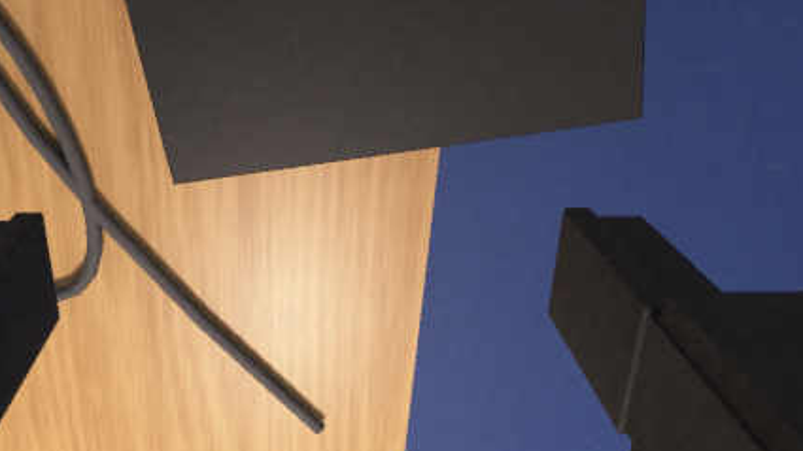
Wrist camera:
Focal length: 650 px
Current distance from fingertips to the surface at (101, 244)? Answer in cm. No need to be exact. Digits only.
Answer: 16
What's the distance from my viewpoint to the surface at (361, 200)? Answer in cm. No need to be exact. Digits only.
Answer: 25
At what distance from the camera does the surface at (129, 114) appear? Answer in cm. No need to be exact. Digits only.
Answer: 24
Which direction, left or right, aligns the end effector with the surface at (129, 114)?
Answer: left
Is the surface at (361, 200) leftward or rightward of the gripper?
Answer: right
